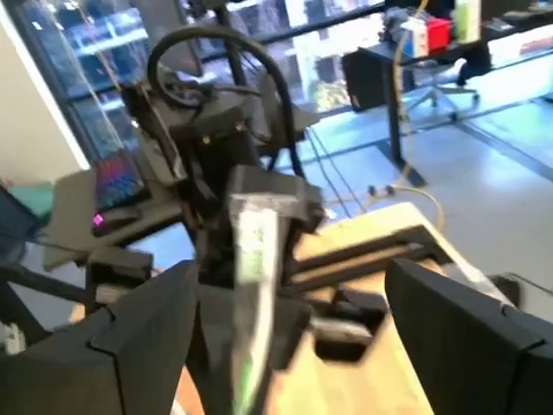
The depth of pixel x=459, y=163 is 254.4 centimeters.
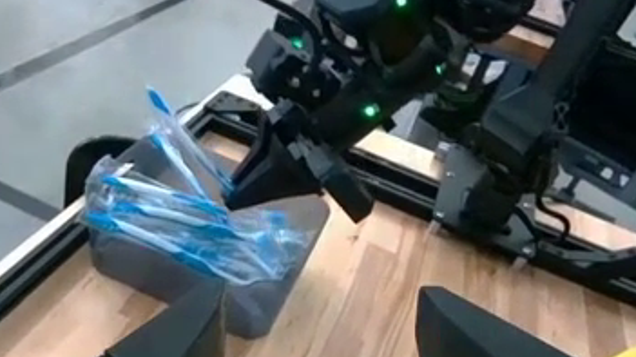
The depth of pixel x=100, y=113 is 238.6 centimeters.
